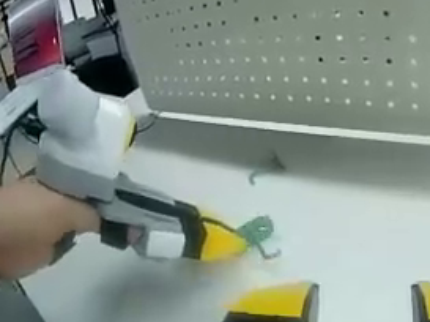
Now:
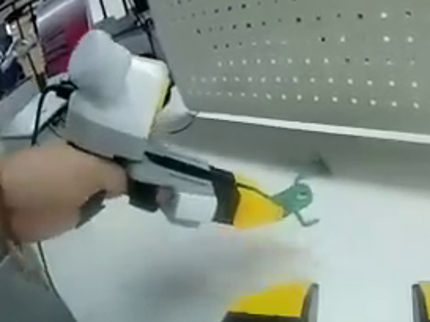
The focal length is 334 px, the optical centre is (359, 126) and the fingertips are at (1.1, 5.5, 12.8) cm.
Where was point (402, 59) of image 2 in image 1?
[356, 57]
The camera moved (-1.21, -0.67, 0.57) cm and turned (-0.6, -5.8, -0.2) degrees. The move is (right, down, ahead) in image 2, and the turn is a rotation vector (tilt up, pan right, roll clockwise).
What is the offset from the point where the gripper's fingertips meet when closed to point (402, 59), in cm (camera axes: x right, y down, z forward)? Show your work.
In image 1: (356, 57)
Lens distortion: small
With the camera's turn undone = (356, 57) rotated by (0.6, 5.8, 0.2) degrees = (390, 53)
Shift in x = 390 − 402 = -12 px
Pixels from centre = 390 − 359 = 31 px
Depth = (focal length × move right − pixels from centre × move ahead) ÷ shift = (334 × (-1.21) − 31 × 0.57) ÷ (-12) = (-404.14 − 17.67) ÷ (-12) = -421.81 ÷ (-12) = 35.2 cm
Right of the camera ≈ 4.6 cm
Down from the camera ≈ -7.2 cm
From the fingertips = (right, down, depth) − fingertips = (4.6, -7.2, 35.2) − (1.1, 5.5, 12.8) = (3.5, -12.7, 22.4) cm
Between the fingers? no
